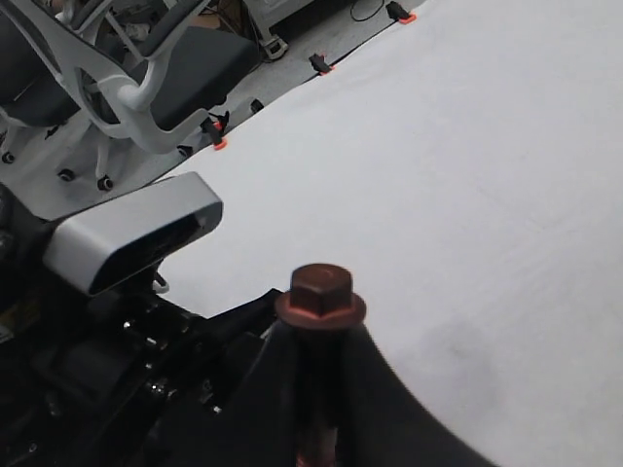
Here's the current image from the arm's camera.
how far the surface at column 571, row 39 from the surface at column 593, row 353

They're about 33.4 centimeters apart.

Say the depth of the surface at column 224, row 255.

That's 48.6 centimeters.

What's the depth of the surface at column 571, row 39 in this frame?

Estimated at 48.4 centimeters.

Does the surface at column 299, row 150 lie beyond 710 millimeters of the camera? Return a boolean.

False

